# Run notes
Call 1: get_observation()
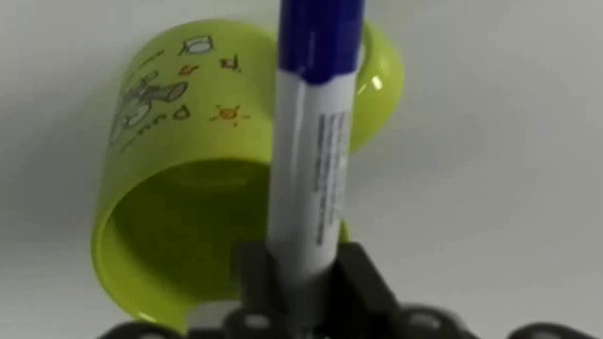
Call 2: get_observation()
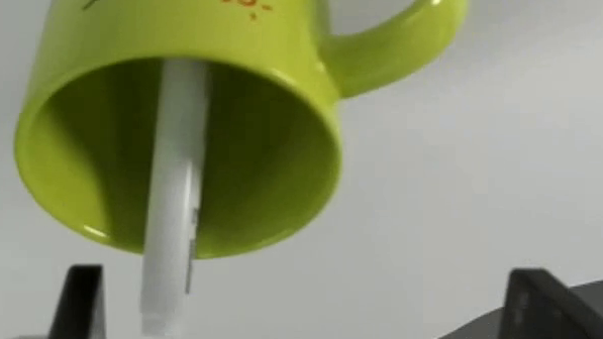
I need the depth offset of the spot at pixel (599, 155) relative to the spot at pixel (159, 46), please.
7.3 inches
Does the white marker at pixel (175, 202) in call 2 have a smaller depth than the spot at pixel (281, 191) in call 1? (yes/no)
no
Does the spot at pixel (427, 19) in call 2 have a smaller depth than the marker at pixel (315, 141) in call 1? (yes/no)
no
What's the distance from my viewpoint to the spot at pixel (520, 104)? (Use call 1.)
13.4 inches
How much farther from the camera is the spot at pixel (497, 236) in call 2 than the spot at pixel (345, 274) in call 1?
9.6 inches
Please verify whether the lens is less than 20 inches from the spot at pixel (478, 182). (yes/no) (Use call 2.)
yes
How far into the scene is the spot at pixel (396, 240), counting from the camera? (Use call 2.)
15.6 inches
